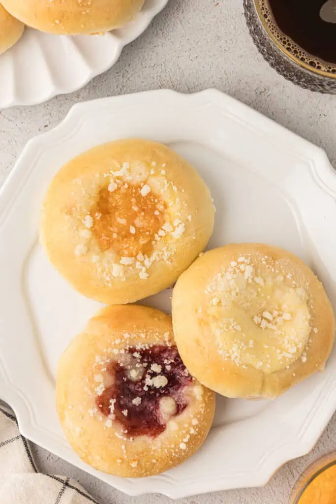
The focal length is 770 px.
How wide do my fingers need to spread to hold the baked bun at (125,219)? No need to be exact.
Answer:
approx. 4 inches
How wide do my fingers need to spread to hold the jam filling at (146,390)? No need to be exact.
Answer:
approx. 2 inches
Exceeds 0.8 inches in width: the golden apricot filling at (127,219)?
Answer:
yes
